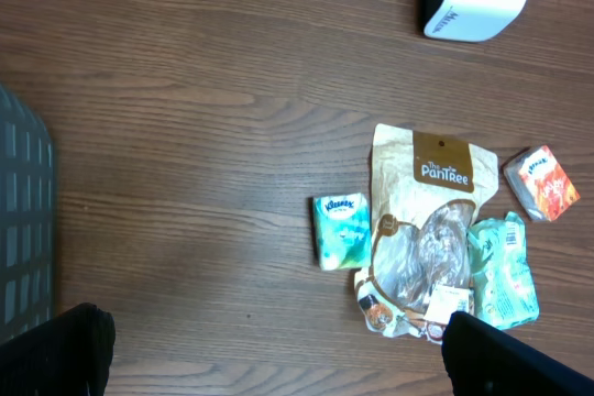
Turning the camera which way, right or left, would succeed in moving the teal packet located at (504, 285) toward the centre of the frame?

right

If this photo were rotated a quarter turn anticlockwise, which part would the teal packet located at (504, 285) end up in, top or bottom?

top

